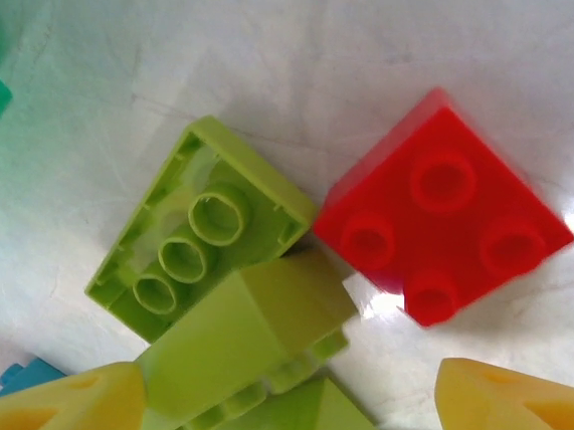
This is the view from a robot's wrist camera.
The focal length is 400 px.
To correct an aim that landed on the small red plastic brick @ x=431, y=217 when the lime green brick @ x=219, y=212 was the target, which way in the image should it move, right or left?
Left

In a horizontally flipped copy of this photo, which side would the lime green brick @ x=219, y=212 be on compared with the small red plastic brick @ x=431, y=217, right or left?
Right

